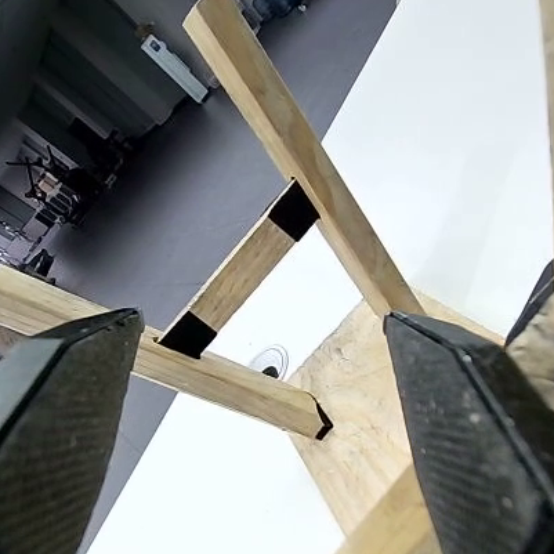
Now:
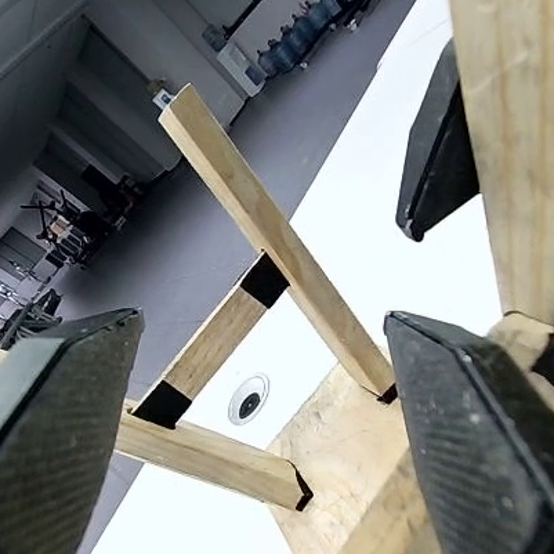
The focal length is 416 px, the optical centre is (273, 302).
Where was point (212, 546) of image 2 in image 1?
[231, 529]
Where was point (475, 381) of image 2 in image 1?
on the gripper
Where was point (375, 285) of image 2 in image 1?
[408, 243]
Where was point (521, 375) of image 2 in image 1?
on the gripper
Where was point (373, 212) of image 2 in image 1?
[402, 160]
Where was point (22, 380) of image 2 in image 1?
on the gripper
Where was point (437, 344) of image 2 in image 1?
on the gripper
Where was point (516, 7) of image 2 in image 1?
out of view
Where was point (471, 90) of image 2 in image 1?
moved
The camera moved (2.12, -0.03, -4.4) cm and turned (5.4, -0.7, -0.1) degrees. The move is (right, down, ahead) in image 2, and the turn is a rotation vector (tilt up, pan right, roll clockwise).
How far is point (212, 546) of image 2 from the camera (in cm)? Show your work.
In image 1: (231, 529)
Lens distortion: small
With the camera's turn undone = (231, 529) rotated by (-5.4, 0.7, 0.1) degrees = (233, 582)
Disparity in y = 582 - 546 = 36 px
Pixels from centre = 582 - 302 = 280 px
Depth = (focal length * move down - pixels from centre * move ahead) / disparity = (416 * (-0.03) - 280 * (-4.4)) / 36 = (-12.48 - (-1232)) / 36 = 1219.52 / 36 = 33.9 cm
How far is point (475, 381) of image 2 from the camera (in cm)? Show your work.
In image 1: it moves with the camera, so can't triangulate
Estimated depth ≈ 6.4 cm
